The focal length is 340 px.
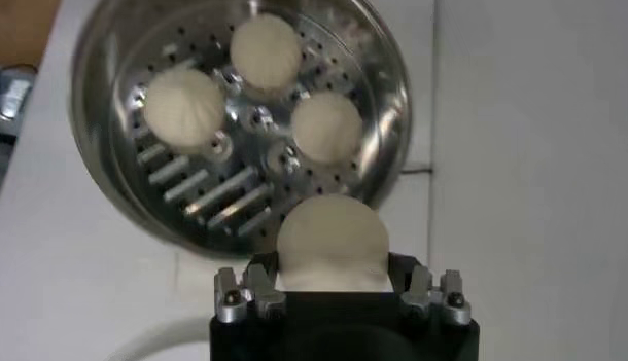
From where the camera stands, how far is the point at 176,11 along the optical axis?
361 mm

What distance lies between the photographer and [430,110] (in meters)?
0.590

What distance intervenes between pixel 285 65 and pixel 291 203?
0.470 feet

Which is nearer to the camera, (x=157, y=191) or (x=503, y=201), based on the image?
(x=157, y=191)

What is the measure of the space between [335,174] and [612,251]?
255 mm

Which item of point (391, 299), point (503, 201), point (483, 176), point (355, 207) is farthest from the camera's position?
point (483, 176)

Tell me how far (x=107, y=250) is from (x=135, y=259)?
0.120ft

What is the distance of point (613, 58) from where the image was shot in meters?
0.309

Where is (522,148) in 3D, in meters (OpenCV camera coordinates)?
(0.245, -0.037, 0.391)

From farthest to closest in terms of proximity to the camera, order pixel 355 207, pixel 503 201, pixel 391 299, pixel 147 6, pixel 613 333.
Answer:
pixel 503 201 → pixel 147 6 → pixel 613 333 → pixel 355 207 → pixel 391 299

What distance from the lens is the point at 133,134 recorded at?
0.333 meters

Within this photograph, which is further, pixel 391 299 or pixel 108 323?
pixel 108 323

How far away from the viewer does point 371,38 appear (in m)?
0.344

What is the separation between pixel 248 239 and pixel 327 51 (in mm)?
233

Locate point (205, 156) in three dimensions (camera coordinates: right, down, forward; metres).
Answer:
(-0.111, -0.024, 0.344)

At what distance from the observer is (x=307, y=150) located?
350 mm

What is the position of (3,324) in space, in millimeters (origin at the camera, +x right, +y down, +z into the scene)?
(-370, 171, 403)

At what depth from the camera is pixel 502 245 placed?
15.58 inches

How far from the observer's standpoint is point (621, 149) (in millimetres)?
288

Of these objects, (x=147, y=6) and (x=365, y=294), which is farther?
(x=147, y=6)

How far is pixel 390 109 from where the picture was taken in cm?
34.1

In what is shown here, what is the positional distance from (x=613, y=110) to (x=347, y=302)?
316mm

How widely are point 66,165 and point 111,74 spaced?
0.203 m
